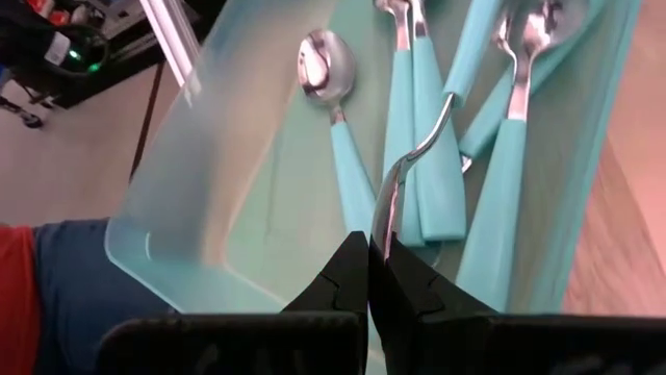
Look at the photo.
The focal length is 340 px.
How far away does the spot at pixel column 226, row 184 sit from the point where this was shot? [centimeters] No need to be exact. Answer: 23 centimeters.
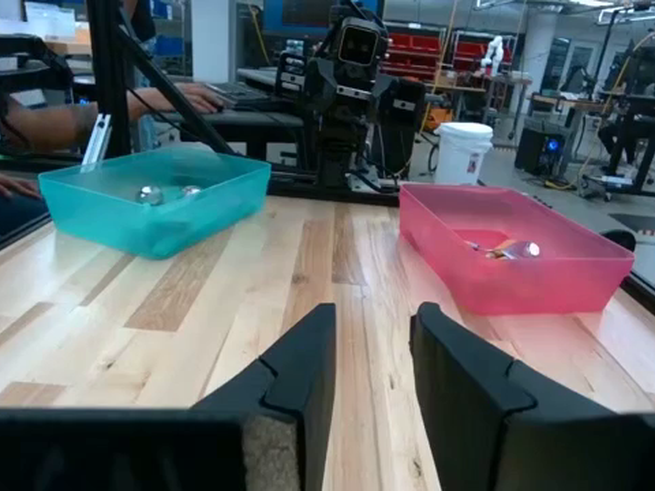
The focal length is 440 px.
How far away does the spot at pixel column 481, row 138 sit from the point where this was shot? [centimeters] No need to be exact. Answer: 336 centimeters.
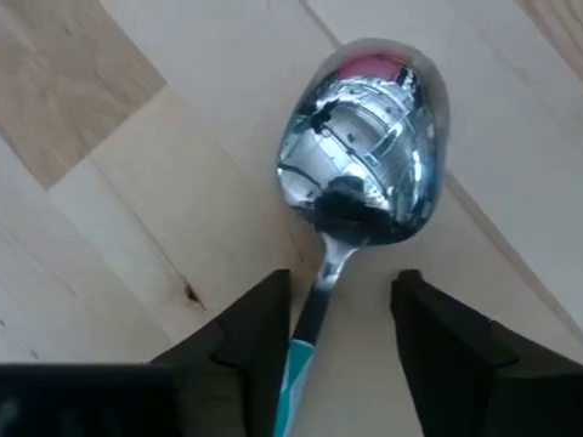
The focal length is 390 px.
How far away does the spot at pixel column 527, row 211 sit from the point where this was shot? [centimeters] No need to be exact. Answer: 10 centimeters.
